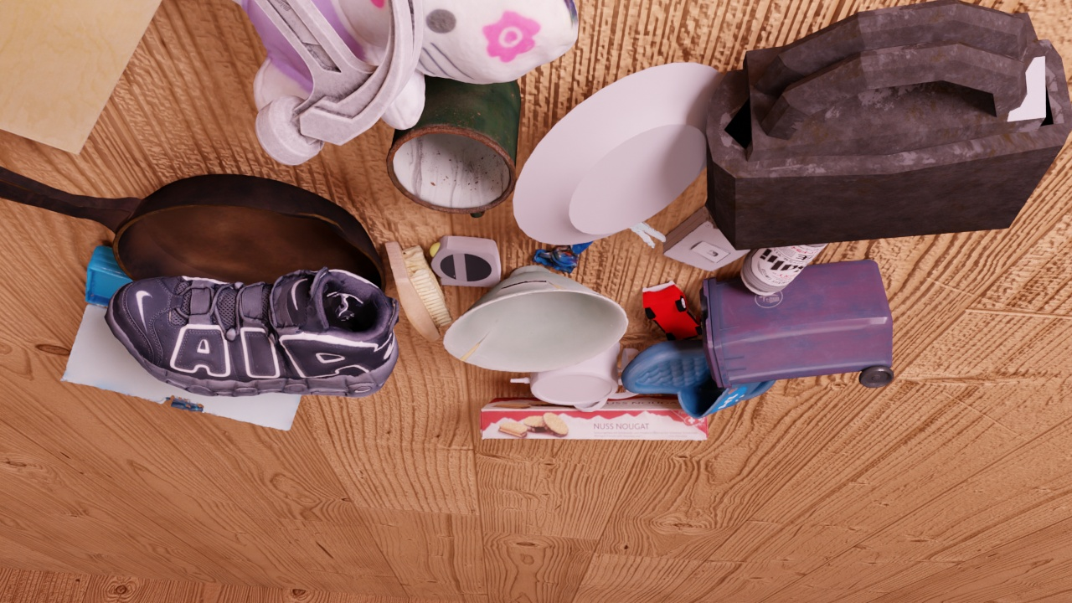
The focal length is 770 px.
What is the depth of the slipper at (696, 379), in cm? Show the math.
Opposite edges: (621, 375), (773, 383)
Actual span across the view ≈ 16.3 cm
Span in pixels = √((773 − 621)² + (383 − 375)²) = 152 px
Distance from the camera = focal length × actual span / span in pixels = 770 × 16.3 / 152 = 82.6 cm
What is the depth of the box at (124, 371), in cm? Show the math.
Opposite edges: (73, 342), (301, 397)
Actual span across the view ≈ 25.3 cm
Span in pixels = √((301 − 73)² + (397 − 342)²) = 235 px
Distance from the camera = focal length × actual span / span in pixels = 770 × 25.3 / 235 = 82.9 cm
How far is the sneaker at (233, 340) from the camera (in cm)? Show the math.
Opposite edges: (105, 320), (398, 320)
Actual span across the view ≈ 25.0 cm
Span in pixels = 398 − 105 = 293 px
Distance from the camera = focal length × actual span / span in pixels = 770 × 25.0 / 293 = 65.7 cm
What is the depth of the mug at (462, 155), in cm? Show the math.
Opposite edges: (451, 79), (451, 213)
Actual span across the view ≈ 9.2 cm
Span in pixels = 213 − 79 = 134 px
Distance from the camera = focal length × actual span / span in pixels = 770 × 9.2 / 134 = 52.9 cm
